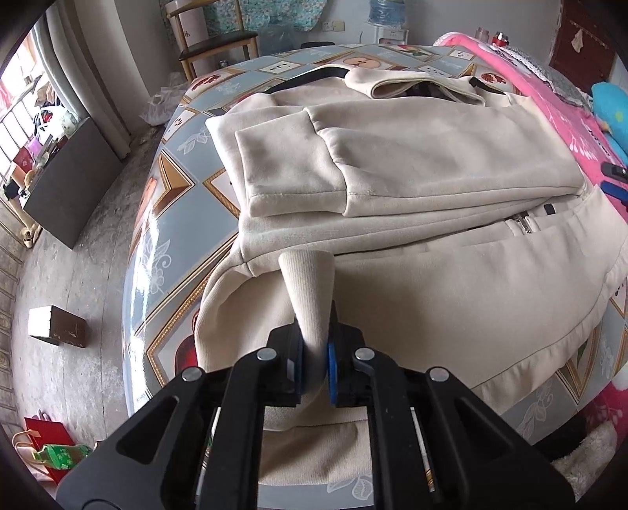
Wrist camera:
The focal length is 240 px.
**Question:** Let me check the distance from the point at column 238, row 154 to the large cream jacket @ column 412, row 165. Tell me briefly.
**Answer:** About 14.6 centimeters.

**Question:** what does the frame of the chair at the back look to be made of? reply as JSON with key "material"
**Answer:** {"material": "wood"}

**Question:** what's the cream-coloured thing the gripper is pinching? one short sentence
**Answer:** It's a garment that looks like a jacket or sweatshirt.

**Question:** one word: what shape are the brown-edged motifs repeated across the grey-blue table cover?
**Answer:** Diamonds

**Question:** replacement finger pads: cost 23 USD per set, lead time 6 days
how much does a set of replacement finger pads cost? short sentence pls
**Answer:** A set of replacement finger pads costs 23 USD.

